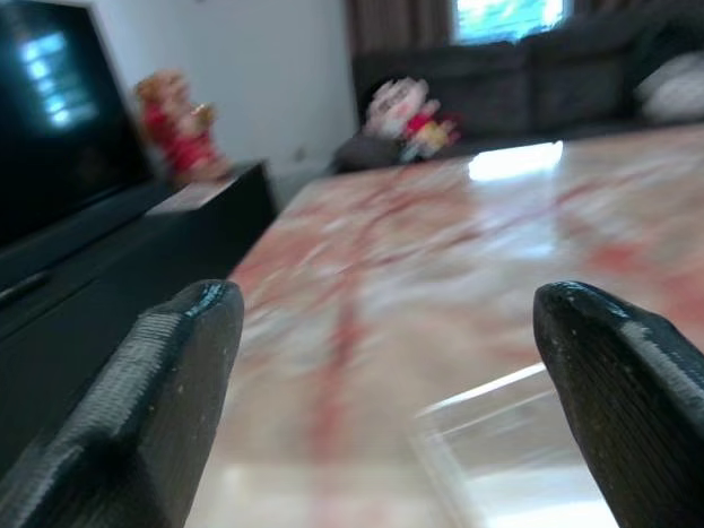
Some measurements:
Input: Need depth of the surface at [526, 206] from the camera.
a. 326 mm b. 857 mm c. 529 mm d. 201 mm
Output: c. 529 mm
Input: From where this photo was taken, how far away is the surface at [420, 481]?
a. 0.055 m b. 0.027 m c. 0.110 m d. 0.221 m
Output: d. 0.221 m
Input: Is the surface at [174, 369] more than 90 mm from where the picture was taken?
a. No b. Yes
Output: a. No
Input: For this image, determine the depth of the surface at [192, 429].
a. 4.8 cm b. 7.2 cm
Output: b. 7.2 cm
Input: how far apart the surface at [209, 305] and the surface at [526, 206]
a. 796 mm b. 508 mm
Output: b. 508 mm
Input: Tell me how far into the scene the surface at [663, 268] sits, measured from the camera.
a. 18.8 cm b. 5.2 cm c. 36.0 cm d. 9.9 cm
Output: c. 36.0 cm
